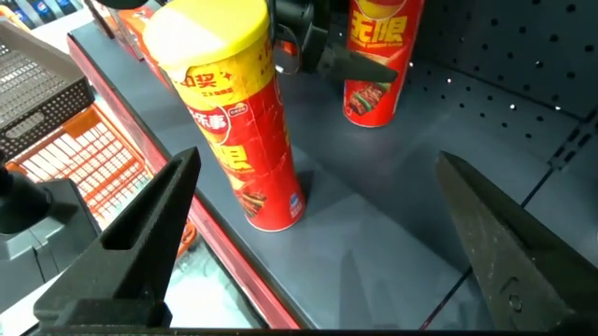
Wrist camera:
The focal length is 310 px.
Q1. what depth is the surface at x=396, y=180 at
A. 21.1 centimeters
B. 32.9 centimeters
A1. B

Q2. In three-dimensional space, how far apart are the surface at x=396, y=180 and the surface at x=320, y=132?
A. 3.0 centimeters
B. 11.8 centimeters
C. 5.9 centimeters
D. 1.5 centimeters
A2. B

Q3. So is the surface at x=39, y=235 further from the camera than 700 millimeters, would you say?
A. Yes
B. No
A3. B

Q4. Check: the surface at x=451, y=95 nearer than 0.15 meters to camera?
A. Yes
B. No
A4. B

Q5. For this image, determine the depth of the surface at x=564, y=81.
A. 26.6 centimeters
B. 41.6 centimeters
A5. A

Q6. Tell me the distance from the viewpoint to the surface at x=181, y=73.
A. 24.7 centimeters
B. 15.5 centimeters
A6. B

